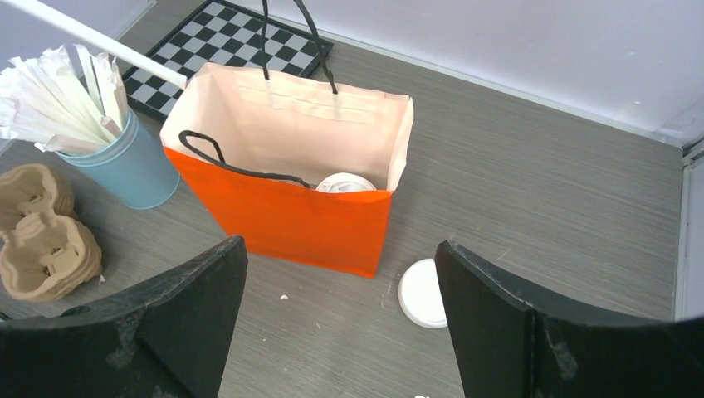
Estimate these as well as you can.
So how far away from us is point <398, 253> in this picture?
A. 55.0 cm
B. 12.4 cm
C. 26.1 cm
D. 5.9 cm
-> A.
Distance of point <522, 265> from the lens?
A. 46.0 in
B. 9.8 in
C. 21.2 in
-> C.
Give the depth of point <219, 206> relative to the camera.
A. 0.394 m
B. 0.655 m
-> A.
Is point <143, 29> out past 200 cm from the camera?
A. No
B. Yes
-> A.
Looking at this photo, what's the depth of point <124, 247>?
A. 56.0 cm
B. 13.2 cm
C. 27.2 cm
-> A.
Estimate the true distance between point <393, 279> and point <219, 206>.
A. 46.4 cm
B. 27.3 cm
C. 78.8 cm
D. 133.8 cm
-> B.
